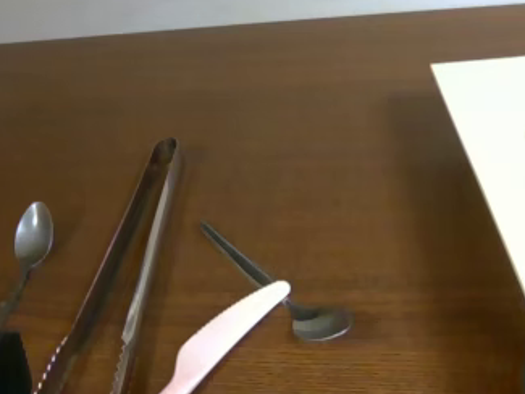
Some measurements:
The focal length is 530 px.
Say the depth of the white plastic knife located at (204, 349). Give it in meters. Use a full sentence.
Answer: The white plastic knife located at (204, 349) lies at roughly 0.275 m from the camera.
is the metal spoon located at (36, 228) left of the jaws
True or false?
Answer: true
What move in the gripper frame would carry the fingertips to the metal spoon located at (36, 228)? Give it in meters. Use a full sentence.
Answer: In the end effector's own frame, reaching the metal spoon located at (36, 228) takes a move of 0.161 m left, 0.114 m down and 0.223 m forward.
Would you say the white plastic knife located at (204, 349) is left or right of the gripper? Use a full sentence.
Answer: To grasp the white plastic knife located at (204, 349), the jaws have to slide left.
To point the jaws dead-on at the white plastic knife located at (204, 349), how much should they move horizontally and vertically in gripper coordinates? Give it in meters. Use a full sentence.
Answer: Aligning the claw with the white plastic knife located at (204, 349) in gripper coordinates takes 0.039 m left and 0.133 m down.
